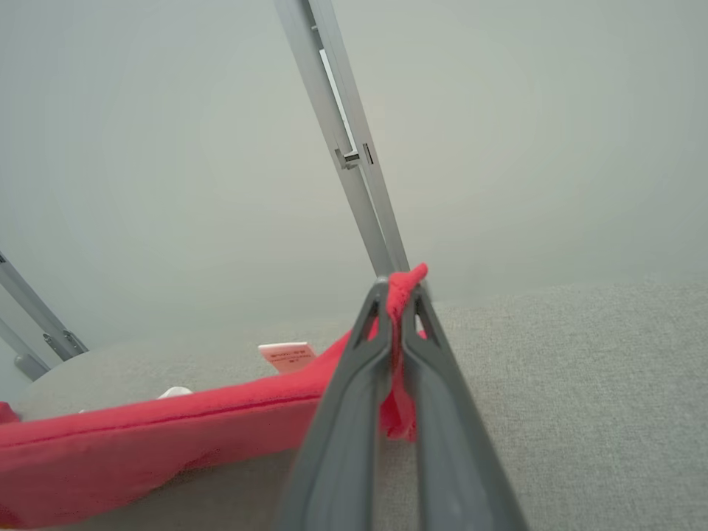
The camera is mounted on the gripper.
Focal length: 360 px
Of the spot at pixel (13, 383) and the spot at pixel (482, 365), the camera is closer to the spot at pixel (482, 365).
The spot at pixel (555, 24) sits 45.0 cm from the camera.
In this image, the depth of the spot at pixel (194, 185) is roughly 75.1 cm.
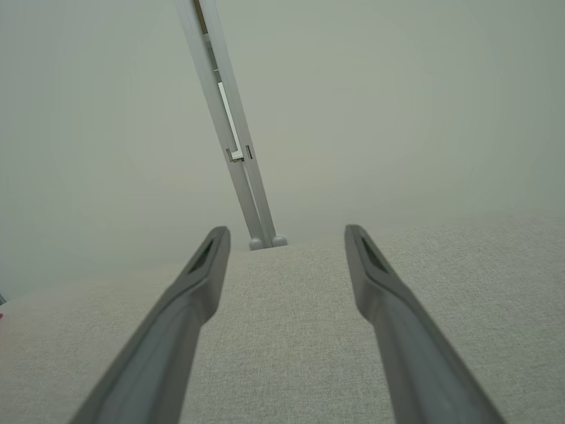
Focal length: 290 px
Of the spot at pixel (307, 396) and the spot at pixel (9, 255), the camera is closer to the spot at pixel (307, 396).
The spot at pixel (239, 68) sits 65.8 cm from the camera.
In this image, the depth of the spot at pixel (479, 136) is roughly 67.6 cm.
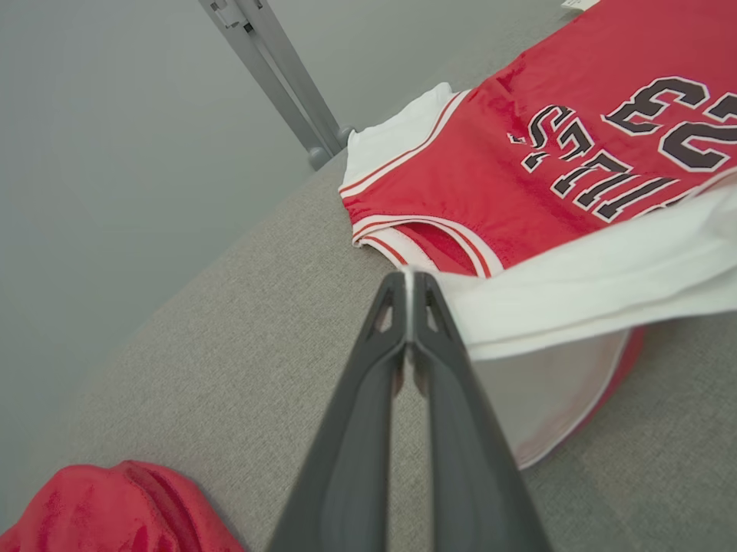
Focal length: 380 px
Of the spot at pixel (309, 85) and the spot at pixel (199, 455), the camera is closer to the spot at pixel (199, 455).
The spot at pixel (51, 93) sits 48.7 cm from the camera.
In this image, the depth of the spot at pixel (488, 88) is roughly 31.8 cm.
